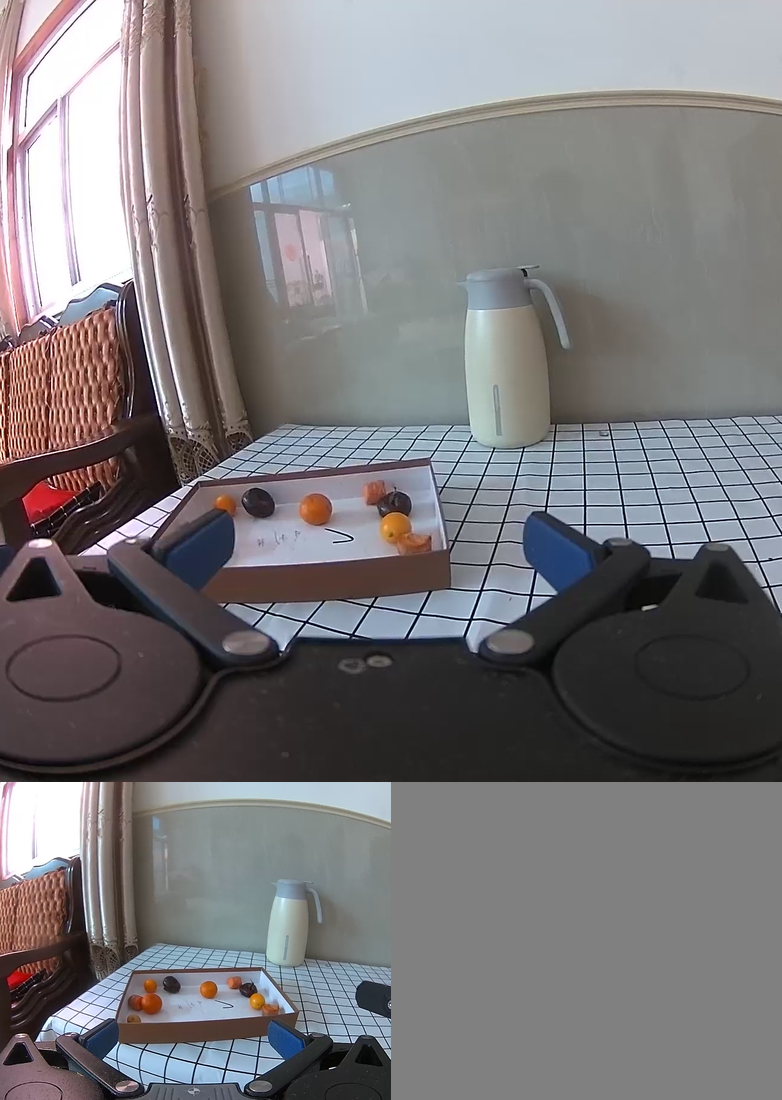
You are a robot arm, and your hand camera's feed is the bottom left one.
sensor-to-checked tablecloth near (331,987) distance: 55 centimeters
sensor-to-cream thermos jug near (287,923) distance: 65 centimeters
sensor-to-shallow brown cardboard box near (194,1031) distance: 36 centimeters
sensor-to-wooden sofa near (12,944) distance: 98 centimeters
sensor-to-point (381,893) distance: 62 centimeters
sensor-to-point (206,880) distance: 82 centimeters
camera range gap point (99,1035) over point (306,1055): 3 centimeters
